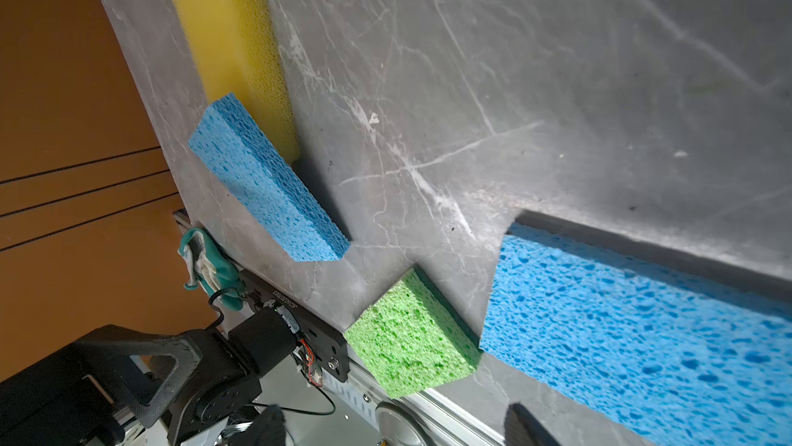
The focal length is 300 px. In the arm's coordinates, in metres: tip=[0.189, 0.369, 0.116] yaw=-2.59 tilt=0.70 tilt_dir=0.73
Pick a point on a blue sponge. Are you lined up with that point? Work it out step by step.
Blue sponge: at (711, 374)
Where the gripper would land if lowered straight down: (498, 278)
Error right in the image ≈ 0.081 m
Error up in the image ≈ -0.003 m
Image right, in the arm's axes = (cos(yaw), sin(yaw)) = (cos(-2.59), sin(-2.59)) = (-0.852, -0.524)
Image up, in the arm's axes = (-sin(yaw), cos(yaw)) = (0.524, -0.852)
Move = error right * image right + error up * image up = 0.081 * (-0.852, -0.524) + (-0.003) * (0.524, -0.852) = (-0.071, -0.040) m
New position = tip + move = (0.189, 0.369) + (-0.071, -0.040) = (0.118, 0.329) m
Length of the move = sqrt((-0.071)^2 + (-0.040)^2) = 0.081 m
Lined up (within 0.02 m)? 0.081 >= 0.02, so no
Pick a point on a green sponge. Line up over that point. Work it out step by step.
Green sponge: at (414, 343)
Where the gripper would land if lowered straight down: (498, 278)
Error right in the image ≈ -0.043 m
Error up in the image ≈ -0.072 m
Image right, in the arm's axes = (cos(yaw), sin(yaw)) = (cos(-2.59), sin(-2.59)) = (-0.852, -0.524)
Image up, in the arm's axes = (-sin(yaw), cos(yaw)) = (0.524, -0.852)
Move = error right * image right + error up * image up = -0.043 * (-0.852, -0.524) + (-0.072) * (0.524, -0.852) = (-0.001, 0.084) m
New position = tip + move = (0.189, 0.369) + (-0.001, 0.084) = (0.188, 0.453) m
Length of the move = sqrt((-0.001)^2 + 0.084^2) = 0.084 m
Lined up to begin with (within 0.02 m)? 0.084 >= 0.02, so no
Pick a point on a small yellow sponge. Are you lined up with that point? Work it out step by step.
Small yellow sponge: at (224, 17)
Where the gripper would land if lowered straight down: (498, 278)
Error right in the image ≈ -0.181 m
Error up in the image ≈ 0.102 m
Image right, in the arm's axes = (cos(yaw), sin(yaw)) = (cos(-2.59), sin(-2.59)) = (-0.852, -0.524)
Image up, in the arm's axes = (-sin(yaw), cos(yaw)) = (0.524, -0.852)
Move = error right * image right + error up * image up = -0.181 * (-0.852, -0.524) + 0.102 * (0.524, -0.852) = (0.208, 0.008) m
New position = tip + move = (0.189, 0.369) + (0.208, 0.008) = (0.397, 0.377) m
Length of the move = sqrt(0.208^2 + 0.008^2) = 0.208 m
Lined up (within 0.02 m)? 0.208 >= 0.02, so no
